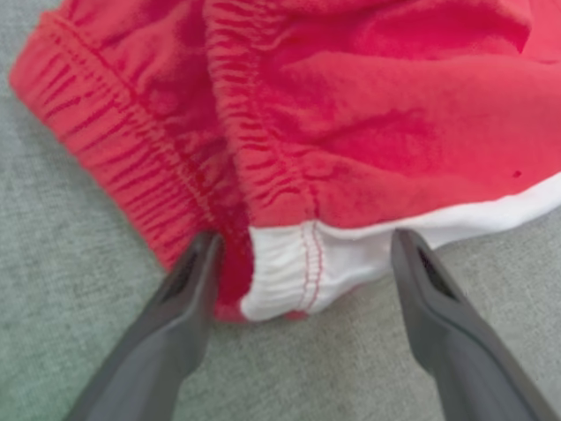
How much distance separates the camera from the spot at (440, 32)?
~12.9 centimeters.
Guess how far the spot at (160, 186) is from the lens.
~9.1 centimeters.
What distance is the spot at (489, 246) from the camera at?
~14.1 centimeters.
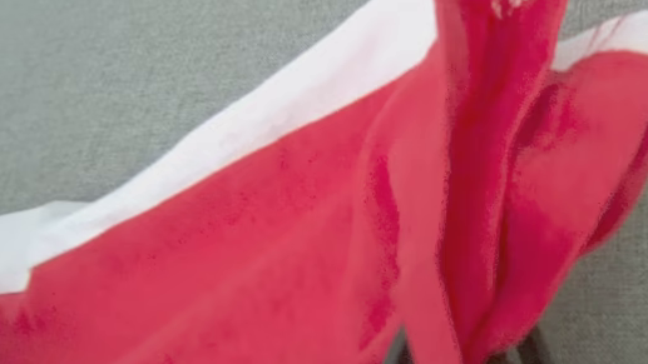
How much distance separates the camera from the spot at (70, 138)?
~29.6 centimeters.
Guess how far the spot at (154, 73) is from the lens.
~28.7 centimeters.
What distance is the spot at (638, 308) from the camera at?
~14.1 centimeters.
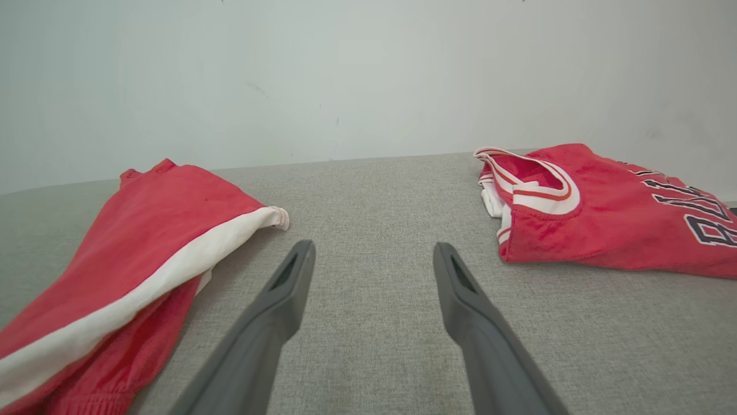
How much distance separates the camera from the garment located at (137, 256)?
~21.1 centimeters.
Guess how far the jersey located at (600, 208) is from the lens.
~23.1 centimeters.
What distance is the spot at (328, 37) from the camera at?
~55.7 centimeters.
